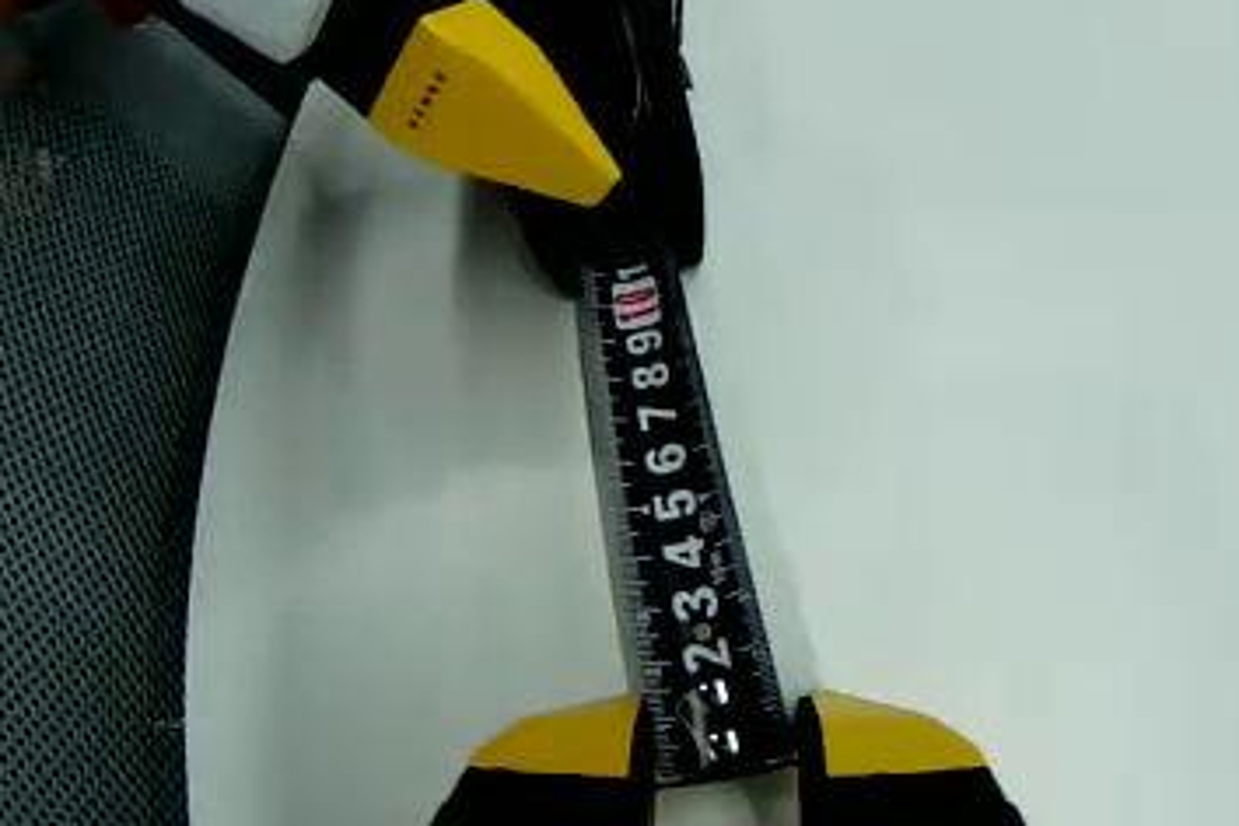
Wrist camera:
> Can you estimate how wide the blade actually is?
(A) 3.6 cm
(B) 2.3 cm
(B)
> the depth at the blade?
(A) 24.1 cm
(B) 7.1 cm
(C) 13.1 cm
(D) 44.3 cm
(C)
